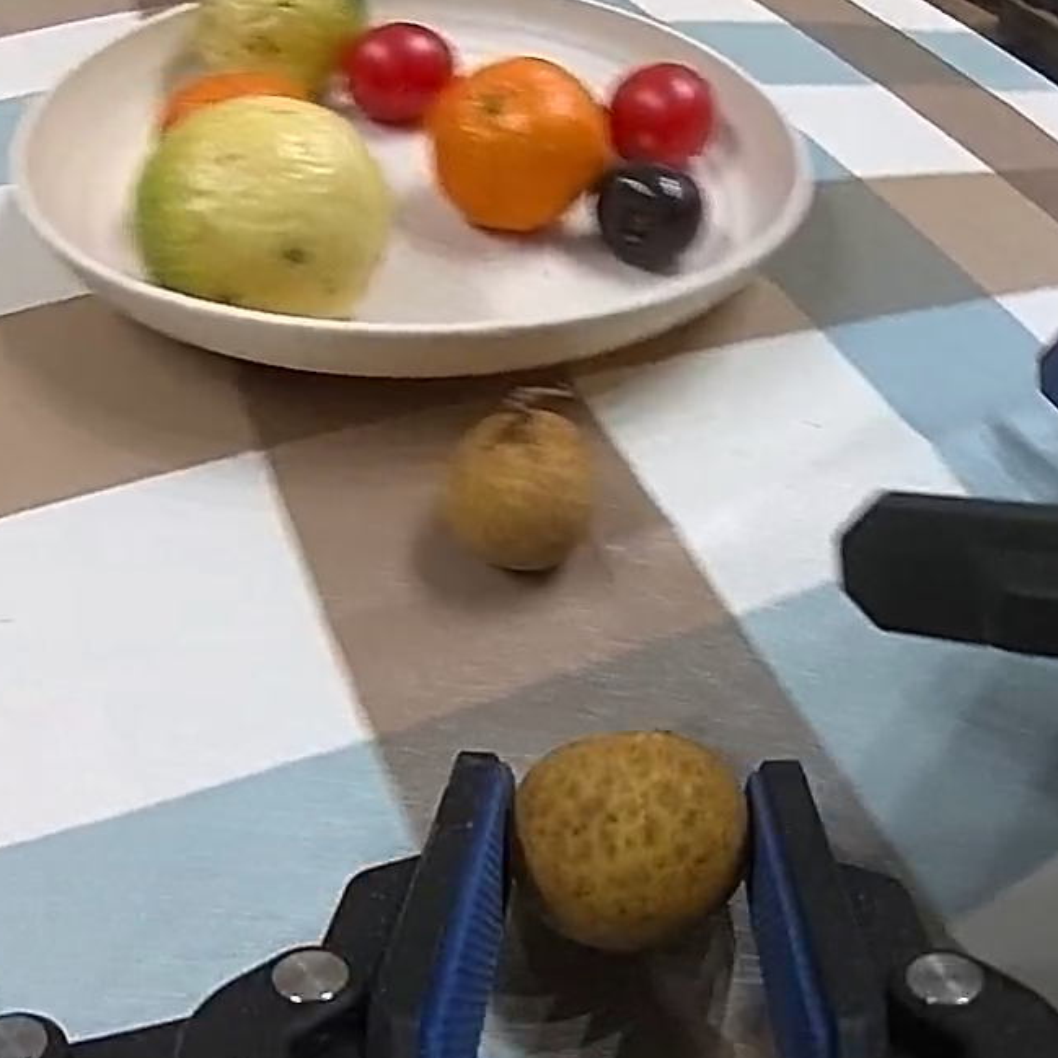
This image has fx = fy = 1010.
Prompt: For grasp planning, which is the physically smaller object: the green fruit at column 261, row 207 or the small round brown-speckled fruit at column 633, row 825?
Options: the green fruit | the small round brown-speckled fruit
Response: the small round brown-speckled fruit

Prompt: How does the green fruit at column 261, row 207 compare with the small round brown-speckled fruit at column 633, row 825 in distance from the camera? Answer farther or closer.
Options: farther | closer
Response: farther

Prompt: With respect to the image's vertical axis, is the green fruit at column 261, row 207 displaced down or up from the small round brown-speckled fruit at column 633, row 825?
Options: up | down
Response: up

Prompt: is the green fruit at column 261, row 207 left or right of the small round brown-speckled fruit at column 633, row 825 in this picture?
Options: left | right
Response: left

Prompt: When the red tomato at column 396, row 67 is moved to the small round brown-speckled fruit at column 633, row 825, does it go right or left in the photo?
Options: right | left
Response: right

